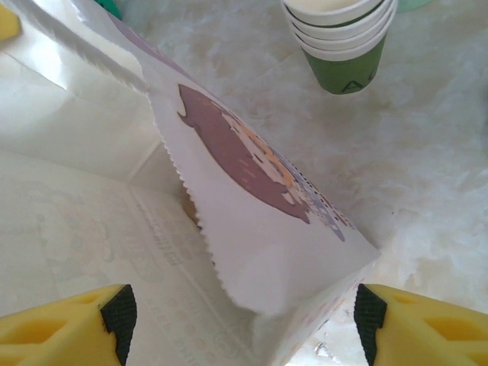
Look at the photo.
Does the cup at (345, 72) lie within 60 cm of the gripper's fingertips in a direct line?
Yes.
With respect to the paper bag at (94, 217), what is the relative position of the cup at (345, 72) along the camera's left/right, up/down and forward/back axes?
Right 20.4 cm / up 13.0 cm / forward 6.1 cm.
